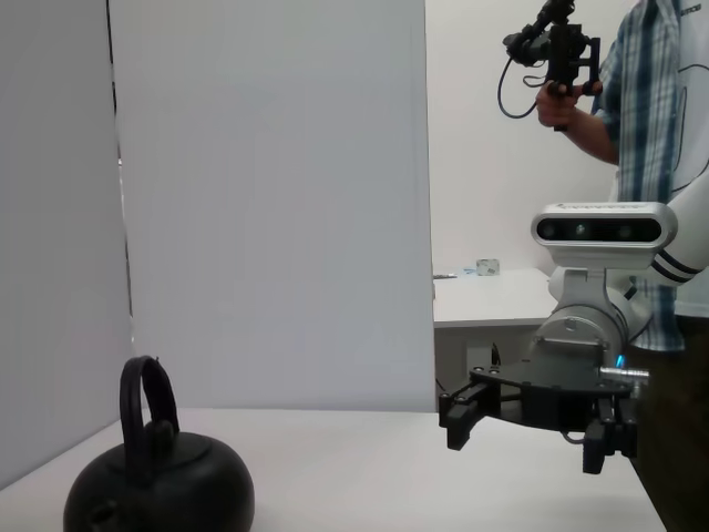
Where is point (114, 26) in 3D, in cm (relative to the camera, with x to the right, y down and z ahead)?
(-28.8, -30.1, 84.4)

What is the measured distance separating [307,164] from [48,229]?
299mm

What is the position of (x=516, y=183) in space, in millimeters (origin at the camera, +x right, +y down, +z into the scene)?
(652, -328, 2603)

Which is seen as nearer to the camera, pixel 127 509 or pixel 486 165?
pixel 127 509

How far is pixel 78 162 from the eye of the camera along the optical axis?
2.557 ft

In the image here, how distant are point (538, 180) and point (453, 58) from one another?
0.568 metres

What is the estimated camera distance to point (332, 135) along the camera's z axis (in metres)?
0.809

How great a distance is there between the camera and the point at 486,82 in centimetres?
257.7

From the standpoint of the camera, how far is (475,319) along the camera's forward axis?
1.767 meters

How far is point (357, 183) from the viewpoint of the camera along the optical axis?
31.94 inches

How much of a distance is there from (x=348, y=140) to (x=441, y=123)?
1.901 metres

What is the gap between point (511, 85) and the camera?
2.561 meters

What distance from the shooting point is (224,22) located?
0.818m

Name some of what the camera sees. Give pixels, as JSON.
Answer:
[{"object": "plaid shirt", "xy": [654, 166]}]

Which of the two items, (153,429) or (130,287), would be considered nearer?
(153,429)

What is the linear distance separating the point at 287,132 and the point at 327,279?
18.6cm

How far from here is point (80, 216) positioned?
0.780 m

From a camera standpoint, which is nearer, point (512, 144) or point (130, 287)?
point (130, 287)
